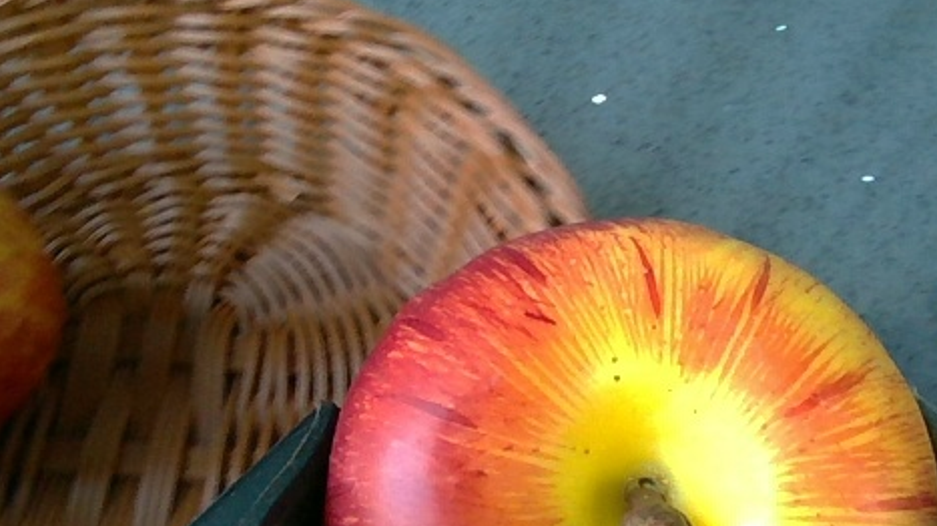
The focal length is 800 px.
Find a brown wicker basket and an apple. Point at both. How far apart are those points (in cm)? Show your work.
Brown wicker basket: at (251, 159), depth ≈ 25.0 cm
Apple: at (635, 494), depth ≈ 7.8 cm
Gap across the image ≈ 11.4 cm
Depth gap = 25.0 − 7.8 = 17.2 cm
Distance = √(gap across the image² + depth gap²) = √(11.4² + 17.2²) = 20.6 cm
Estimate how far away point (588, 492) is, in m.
0.076
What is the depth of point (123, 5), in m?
0.221
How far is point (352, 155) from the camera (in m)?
0.240
